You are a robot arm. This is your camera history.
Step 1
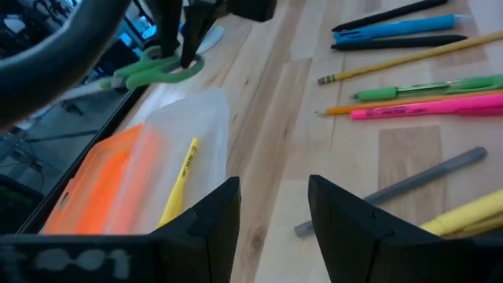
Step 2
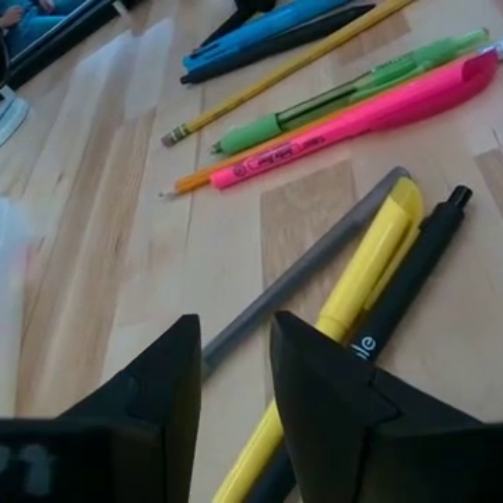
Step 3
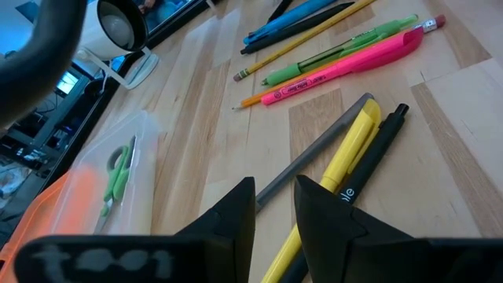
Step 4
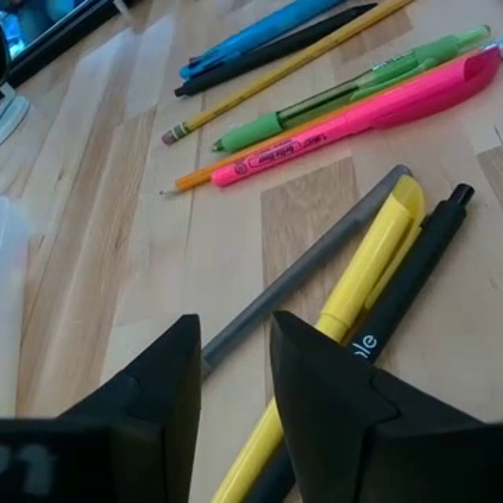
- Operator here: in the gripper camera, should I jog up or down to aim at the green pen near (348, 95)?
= up
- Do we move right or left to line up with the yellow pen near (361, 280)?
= right
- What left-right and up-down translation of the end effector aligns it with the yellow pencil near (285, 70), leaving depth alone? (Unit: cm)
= 4.2 right, then 6.8 up
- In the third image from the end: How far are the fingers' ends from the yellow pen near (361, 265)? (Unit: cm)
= 7.0
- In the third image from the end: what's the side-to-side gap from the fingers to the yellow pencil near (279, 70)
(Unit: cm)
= 3.9 right
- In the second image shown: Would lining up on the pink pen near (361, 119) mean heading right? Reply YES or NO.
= YES
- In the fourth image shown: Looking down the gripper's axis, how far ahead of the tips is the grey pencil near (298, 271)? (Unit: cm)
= 7.1
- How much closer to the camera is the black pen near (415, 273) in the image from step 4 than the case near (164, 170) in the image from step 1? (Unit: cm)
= 19.2
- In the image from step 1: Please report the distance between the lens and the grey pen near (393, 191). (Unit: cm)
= 19.4
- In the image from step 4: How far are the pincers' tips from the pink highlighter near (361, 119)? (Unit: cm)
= 13.9
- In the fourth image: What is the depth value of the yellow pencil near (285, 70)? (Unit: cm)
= 27.1
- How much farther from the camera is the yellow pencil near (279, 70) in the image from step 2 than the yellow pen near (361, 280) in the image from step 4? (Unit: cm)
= 11.9
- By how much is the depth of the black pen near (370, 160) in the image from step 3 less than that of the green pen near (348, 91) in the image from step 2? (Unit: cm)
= 7.4
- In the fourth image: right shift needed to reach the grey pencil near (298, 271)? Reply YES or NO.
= YES
